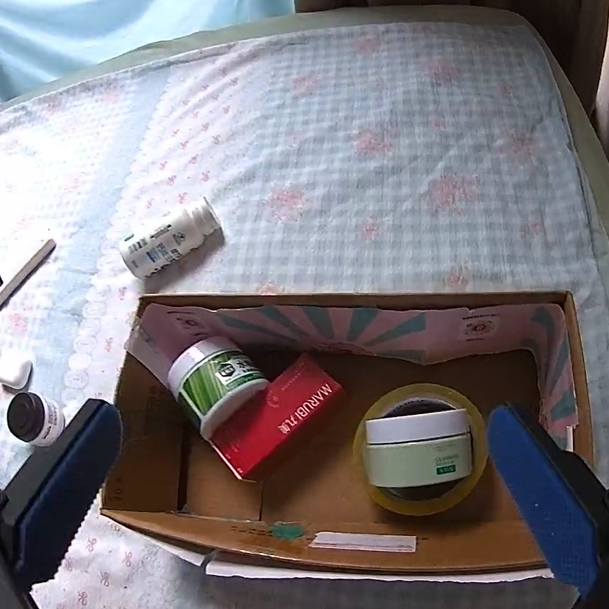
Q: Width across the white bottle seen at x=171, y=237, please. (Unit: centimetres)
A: roughly 4.7 cm
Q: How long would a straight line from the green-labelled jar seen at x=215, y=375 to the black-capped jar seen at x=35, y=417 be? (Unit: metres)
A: roughly 0.225 m
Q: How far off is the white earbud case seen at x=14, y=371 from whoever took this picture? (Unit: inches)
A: roughly 16.9 in
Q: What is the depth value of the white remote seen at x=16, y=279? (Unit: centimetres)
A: roughly 50.9 cm
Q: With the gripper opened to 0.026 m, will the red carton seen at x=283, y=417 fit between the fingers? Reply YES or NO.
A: NO
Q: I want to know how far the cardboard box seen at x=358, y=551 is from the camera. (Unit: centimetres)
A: roughly 22.3 cm
